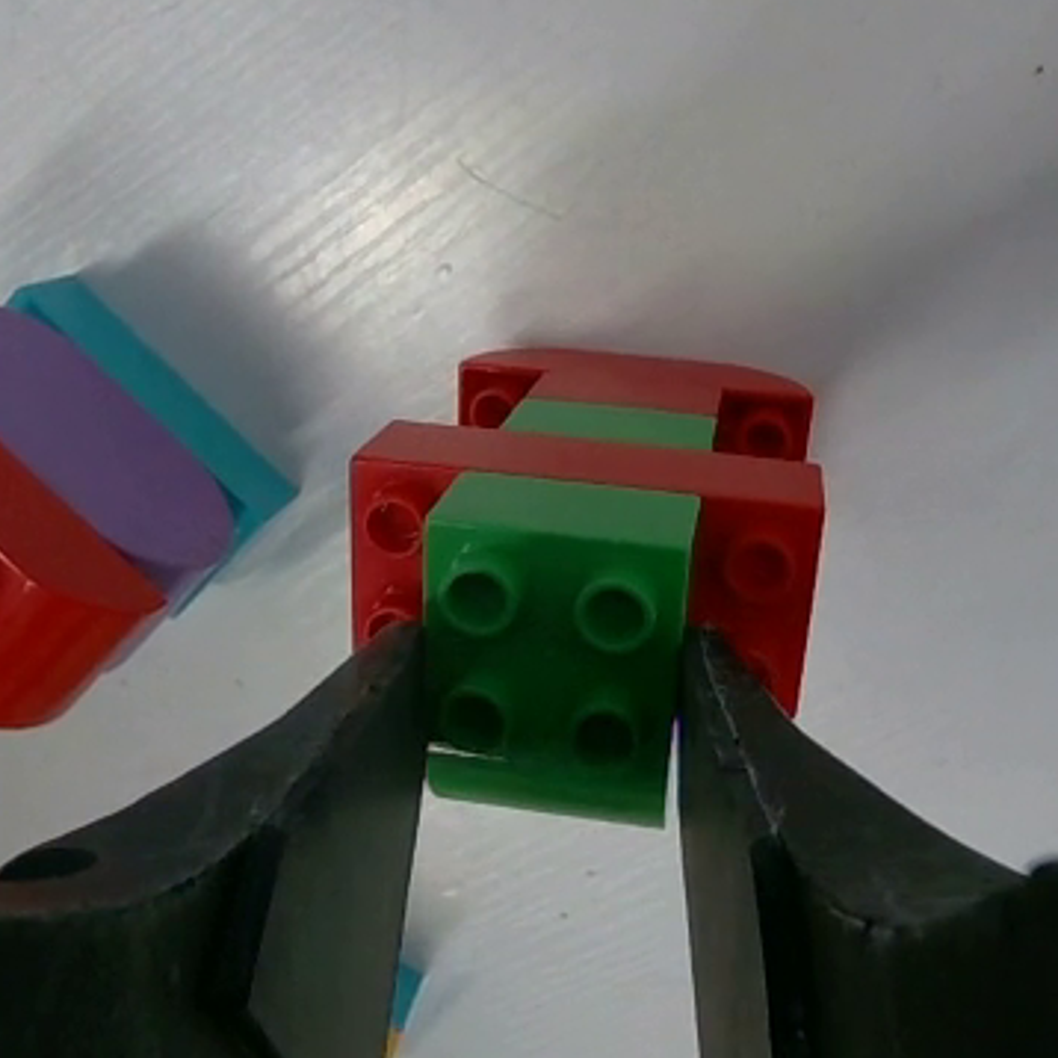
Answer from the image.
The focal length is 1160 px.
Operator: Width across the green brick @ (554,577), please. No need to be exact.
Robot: 30mm
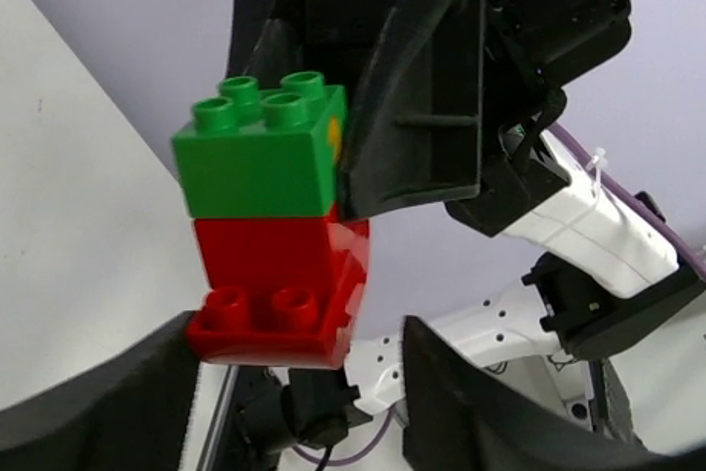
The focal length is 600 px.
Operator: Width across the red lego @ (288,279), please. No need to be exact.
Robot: 37mm
